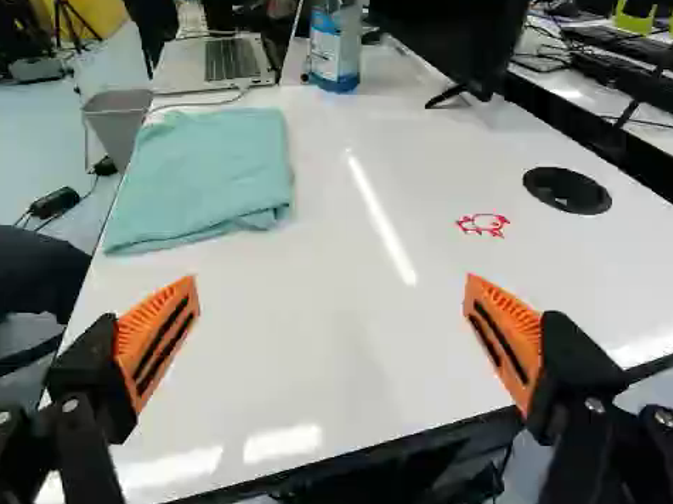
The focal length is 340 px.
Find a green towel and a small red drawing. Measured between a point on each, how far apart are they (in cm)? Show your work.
Green towel: at (206, 177), depth ≈ 38.6 cm
Small red drawing: at (483, 227), depth ≈ 33.5 cm
Difference across the image ≈ 29.8 cm
Depth difference = 38.6 − 33.5 = 5.1 cm
Total distance = √(difference across the image² + depth difference²) = √(29.8² + 5.1²) = 30.2 cm
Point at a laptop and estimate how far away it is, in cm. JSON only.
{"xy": [217, 64], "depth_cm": 68.5}
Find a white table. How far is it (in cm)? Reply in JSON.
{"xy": [326, 375], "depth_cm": 22.0}
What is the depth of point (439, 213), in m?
0.352
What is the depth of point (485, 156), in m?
0.439
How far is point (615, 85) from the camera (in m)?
0.596
